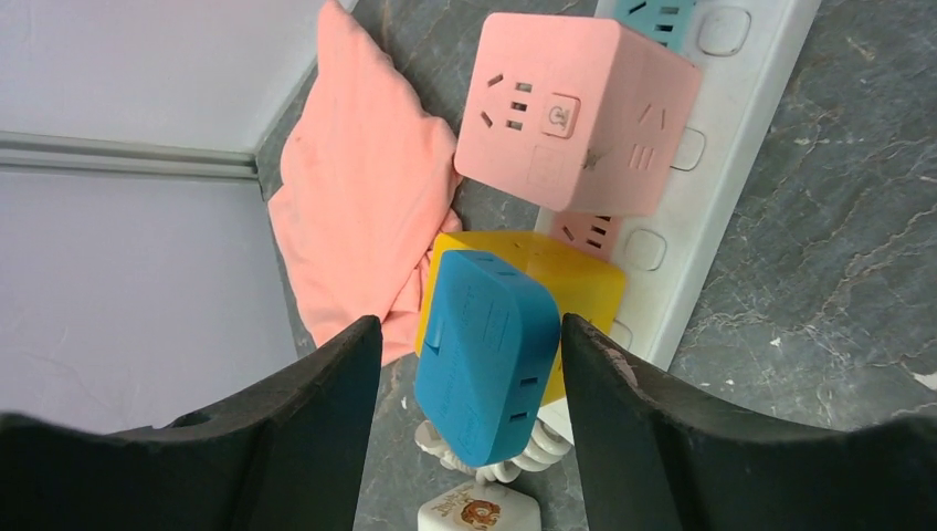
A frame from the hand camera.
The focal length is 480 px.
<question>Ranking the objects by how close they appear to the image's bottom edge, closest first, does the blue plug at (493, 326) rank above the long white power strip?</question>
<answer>yes</answer>
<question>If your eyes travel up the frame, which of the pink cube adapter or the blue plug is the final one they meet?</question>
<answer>the pink cube adapter</answer>
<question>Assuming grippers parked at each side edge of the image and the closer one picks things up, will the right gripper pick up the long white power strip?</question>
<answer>yes</answer>
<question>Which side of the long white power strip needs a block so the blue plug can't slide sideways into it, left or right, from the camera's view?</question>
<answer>left</answer>
